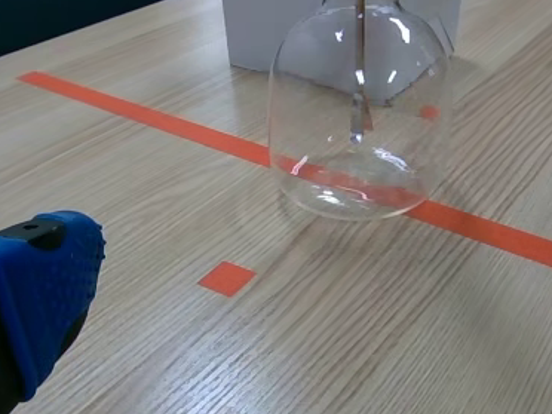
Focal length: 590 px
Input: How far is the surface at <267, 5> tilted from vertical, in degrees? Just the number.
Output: 4
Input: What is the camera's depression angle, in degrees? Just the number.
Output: 33
